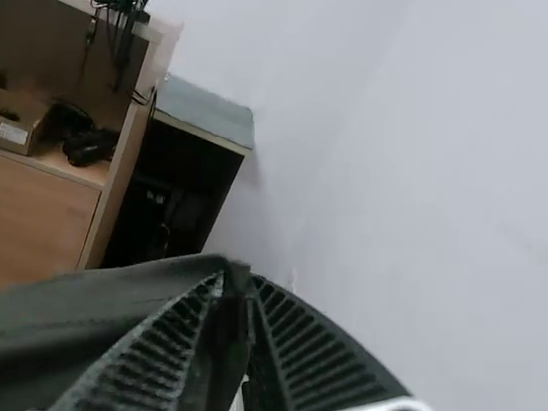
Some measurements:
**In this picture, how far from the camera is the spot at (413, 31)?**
1381 mm.

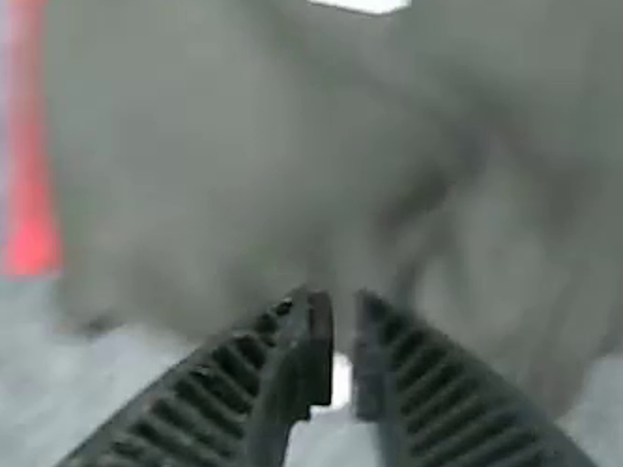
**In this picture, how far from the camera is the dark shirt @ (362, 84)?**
217 mm.

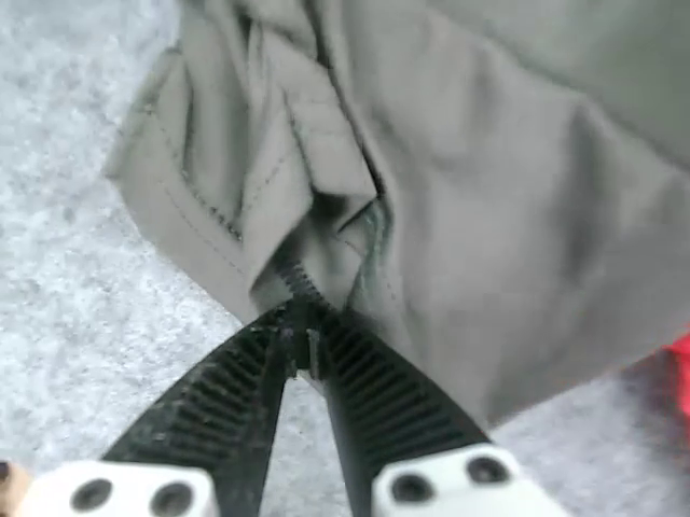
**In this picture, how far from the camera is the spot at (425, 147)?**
124 mm.

